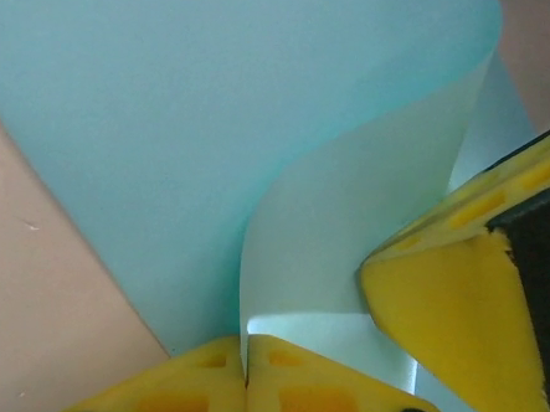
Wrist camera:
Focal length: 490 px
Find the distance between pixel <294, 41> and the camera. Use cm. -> Its depth is about 9.5 centimetres.
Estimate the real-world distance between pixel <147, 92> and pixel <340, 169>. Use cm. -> Estimated: 4.2 centimetres.
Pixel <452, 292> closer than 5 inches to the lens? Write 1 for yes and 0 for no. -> 1
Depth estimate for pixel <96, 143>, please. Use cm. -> The camera is 8.2 centimetres from pixel <96, 143>.
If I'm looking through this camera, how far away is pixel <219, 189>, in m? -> Maybe 0.092 metres.
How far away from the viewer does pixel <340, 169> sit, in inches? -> I'd estimate 4.0 inches.
